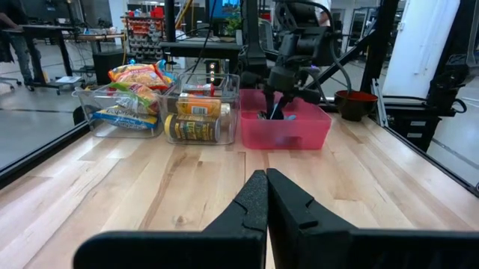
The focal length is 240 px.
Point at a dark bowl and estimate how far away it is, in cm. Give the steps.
Pixel: (356, 104)
Edges: (336, 103), (373, 108)
Size in the image = √((373 - 336)² + (108 - 103)²) = 37 px
Physical size ≈ 9.8 cm
Distance = focal length × physical size / size in the image = 240 × 9.8 / 37 = 63.6 cm
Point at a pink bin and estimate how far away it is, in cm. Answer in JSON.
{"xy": [300, 134], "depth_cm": 49.4}
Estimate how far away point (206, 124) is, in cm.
49.7
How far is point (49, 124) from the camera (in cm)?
290.8
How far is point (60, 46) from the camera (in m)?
3.925
